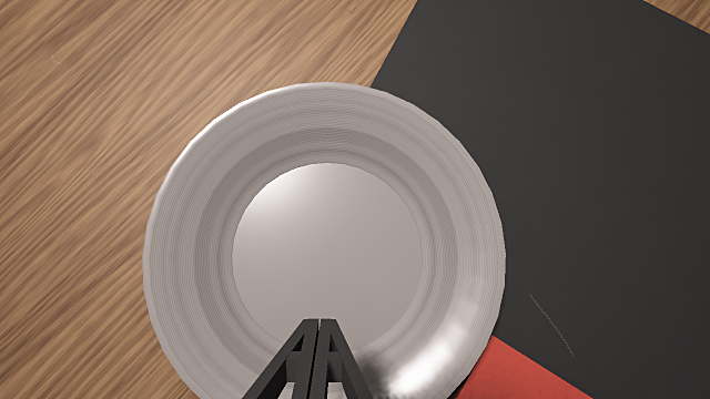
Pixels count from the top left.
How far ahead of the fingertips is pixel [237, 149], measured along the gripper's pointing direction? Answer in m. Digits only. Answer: 0.09
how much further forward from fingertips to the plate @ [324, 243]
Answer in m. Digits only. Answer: 0.08
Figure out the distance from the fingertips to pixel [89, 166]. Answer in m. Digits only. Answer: 0.15
